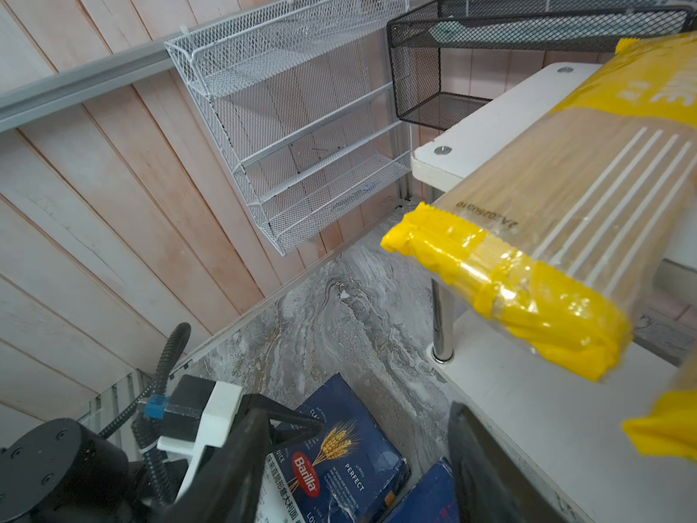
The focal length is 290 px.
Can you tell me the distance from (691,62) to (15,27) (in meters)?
0.61

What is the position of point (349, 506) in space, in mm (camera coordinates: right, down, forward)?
(1, 245, 316)

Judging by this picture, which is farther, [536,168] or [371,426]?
[371,426]

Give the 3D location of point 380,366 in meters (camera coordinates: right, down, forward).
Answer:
(0.054, 0.162, 0.486)

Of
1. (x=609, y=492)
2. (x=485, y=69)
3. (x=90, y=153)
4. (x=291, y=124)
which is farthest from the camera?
(x=291, y=124)

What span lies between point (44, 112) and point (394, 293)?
557 millimetres

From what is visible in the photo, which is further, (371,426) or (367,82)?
(367,82)

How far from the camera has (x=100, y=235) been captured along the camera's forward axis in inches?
18.23

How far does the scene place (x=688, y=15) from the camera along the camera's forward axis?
0.20 metres

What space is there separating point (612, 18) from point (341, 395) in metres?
0.46

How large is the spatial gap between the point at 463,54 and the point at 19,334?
818 mm

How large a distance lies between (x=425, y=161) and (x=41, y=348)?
649 millimetres

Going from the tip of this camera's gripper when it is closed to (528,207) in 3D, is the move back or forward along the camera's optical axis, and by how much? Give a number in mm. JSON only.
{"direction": "forward", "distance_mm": 26}

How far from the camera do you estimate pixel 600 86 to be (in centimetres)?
17.1

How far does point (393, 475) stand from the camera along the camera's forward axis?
325 millimetres

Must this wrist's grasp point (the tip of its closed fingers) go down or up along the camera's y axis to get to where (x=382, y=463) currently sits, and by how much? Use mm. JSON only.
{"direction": "down", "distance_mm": 165}

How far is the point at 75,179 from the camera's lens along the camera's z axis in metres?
0.42

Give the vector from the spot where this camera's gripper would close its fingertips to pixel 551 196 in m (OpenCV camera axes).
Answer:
(0.084, -0.076, 0.027)

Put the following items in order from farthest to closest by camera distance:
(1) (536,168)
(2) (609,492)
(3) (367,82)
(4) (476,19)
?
(3) (367,82) → (4) (476,19) → (2) (609,492) → (1) (536,168)

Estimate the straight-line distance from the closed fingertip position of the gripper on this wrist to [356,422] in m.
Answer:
0.31

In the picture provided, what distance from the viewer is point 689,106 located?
136mm

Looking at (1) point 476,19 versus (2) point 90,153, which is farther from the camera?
(2) point 90,153

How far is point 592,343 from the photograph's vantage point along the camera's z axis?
9.2 cm

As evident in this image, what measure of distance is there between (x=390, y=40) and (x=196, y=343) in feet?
2.14

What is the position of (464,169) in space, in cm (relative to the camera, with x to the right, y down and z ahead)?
(7.6, -5.6, 18.9)

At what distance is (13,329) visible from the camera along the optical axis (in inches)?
17.93

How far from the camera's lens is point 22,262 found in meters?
0.43
